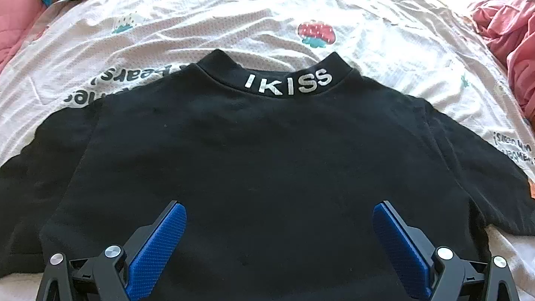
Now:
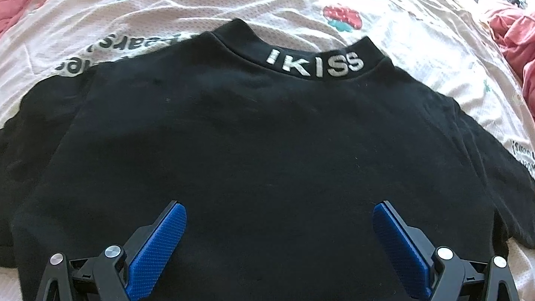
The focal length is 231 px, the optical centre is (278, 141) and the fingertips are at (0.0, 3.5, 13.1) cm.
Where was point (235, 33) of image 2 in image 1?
[216, 63]
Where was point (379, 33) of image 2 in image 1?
[352, 45]
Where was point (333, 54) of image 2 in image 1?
[303, 73]
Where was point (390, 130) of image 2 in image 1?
[356, 136]
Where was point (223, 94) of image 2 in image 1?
[209, 117]
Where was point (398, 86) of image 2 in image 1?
[367, 95]
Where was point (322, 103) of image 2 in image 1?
[295, 118]
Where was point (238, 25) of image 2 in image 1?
[219, 56]
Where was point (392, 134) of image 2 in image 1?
[358, 140]
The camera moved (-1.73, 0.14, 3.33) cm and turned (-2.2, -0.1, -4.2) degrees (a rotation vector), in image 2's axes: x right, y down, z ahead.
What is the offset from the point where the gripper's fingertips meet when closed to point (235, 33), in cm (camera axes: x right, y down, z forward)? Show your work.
In image 1: (216, 63)
Lens distortion: too large to triangulate
Depth ≈ 17.6 cm
Right of the camera ≈ -3.6 cm
Down from the camera ≈ -9.1 cm
Offset = (right, down, depth) - fingertips = (-3.6, -9.1, 17.6) - (0.0, 3.5, 13.1) = (-3.6, -12.6, 4.5) cm
Between the fingers? no
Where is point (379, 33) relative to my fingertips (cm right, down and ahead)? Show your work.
In image 1: (352, 45)
Lens distortion: too large to triangulate
Depth ≈ 26.1 cm
Right of the camera ≈ 13.5 cm
Down from the camera ≈ -14.3 cm
Offset = (right, down, depth) - fingertips = (13.5, -14.3, 26.1) - (0.0, 3.5, 13.1) = (13.5, -17.8, 13.0) cm
Between the fingers? no
